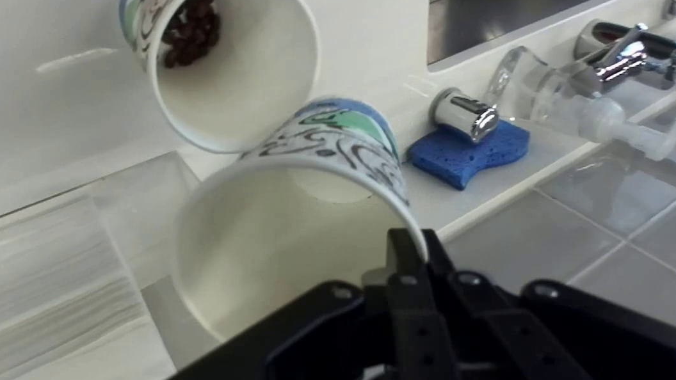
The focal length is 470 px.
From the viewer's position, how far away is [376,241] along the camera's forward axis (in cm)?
20.6

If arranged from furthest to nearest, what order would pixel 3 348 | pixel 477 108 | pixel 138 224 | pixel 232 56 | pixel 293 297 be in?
pixel 477 108 > pixel 138 224 > pixel 232 56 > pixel 3 348 > pixel 293 297

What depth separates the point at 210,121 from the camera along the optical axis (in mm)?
258

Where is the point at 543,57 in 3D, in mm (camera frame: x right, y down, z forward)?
(242, -157, 564)

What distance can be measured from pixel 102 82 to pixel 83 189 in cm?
7.7

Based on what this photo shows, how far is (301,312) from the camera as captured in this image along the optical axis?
0.11 m

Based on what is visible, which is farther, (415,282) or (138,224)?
(138,224)

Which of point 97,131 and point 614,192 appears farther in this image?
point 614,192

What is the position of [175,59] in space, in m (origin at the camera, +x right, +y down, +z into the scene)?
(-0.106, -0.085, 0.306)

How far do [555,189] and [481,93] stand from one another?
5.27 inches

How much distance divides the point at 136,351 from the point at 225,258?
105 mm

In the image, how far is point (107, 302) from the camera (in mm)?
254

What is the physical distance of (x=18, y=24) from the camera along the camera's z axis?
0.26m

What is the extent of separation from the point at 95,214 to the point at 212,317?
0.595 feet

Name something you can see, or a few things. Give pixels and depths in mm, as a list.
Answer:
- blue sponge (468, 152): 477 mm
- similar paper cup (265, 64): 276 mm

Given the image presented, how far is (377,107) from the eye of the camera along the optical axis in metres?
0.45

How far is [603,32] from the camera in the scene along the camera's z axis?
582mm

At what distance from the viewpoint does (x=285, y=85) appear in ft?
0.87
